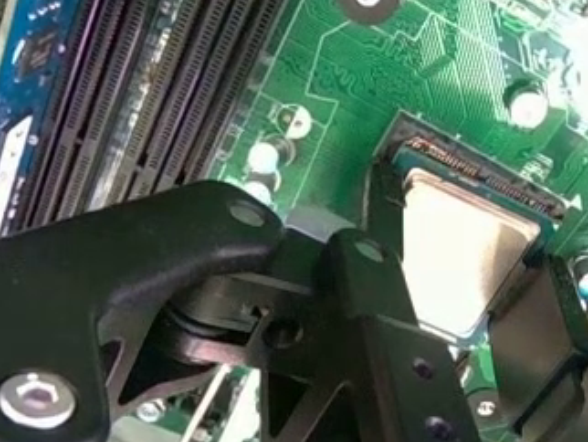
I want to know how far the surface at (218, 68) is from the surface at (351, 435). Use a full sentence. A string stretched from the surface at (218, 68) to the surface at (351, 435) would measure 3.4 inches.
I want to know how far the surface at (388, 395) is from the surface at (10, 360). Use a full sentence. A string stretched from the surface at (388, 395) to the surface at (10, 360) would measure 1.5 inches.
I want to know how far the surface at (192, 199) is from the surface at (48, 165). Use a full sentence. A string stretched from the surface at (192, 199) to the surface at (48, 165) would measure 2.3 inches.
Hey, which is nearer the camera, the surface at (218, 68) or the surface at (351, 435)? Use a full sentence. In this photo, of the surface at (218, 68) and the surface at (351, 435), the one closer to the camera is the surface at (351, 435).
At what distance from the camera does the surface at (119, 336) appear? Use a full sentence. Along the camera's viewing axis, the surface at (119, 336) is 3.6 inches out.
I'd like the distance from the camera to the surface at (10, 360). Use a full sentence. The surface at (10, 360) appears at a camera distance of 2.8 inches.
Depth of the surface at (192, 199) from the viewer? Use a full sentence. The distance between the camera and the surface at (192, 199) comes out to 4.3 inches.
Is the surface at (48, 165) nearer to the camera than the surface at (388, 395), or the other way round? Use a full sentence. Between the surface at (388, 395) and the surface at (48, 165), the one more in the foreground is the surface at (388, 395).
